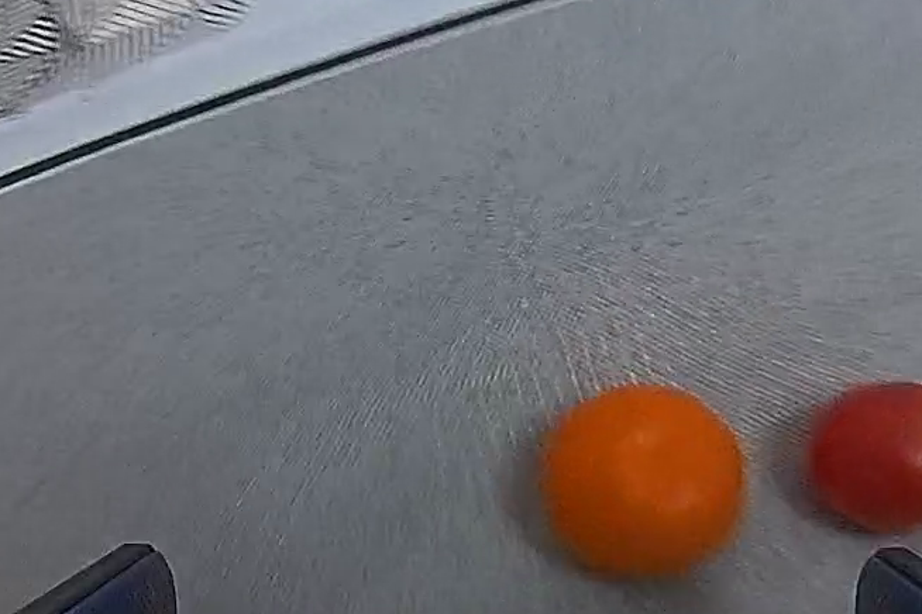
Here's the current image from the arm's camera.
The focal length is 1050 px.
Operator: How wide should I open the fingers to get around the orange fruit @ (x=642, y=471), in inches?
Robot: 1.5 in.
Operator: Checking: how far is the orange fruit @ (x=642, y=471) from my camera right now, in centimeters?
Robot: 18.1 cm.
